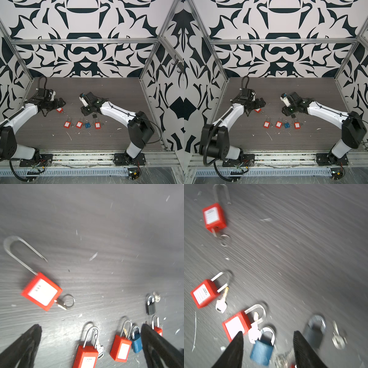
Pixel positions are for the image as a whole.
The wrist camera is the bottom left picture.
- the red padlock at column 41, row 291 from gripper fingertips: 10.0cm
